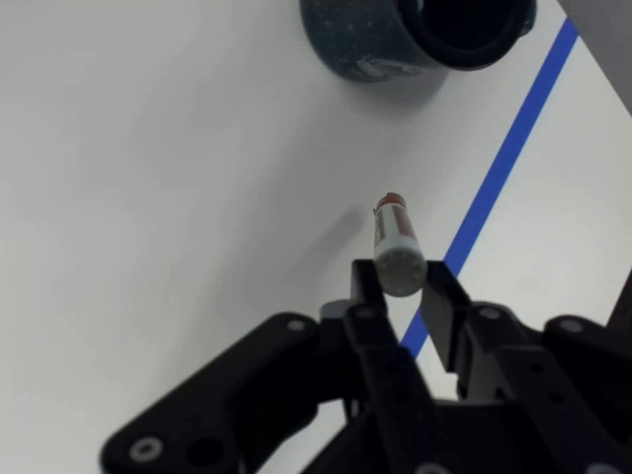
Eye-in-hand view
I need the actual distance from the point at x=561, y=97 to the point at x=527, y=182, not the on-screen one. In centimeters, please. roughly 8.2 cm
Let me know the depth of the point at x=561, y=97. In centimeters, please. Depth: 42.8 cm.
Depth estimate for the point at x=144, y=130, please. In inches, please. That's 10.2 in.
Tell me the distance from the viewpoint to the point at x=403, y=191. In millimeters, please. About 355 mm from the camera.
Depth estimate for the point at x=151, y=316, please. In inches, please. I'd say 10.8 in.
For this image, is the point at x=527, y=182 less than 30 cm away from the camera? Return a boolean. false
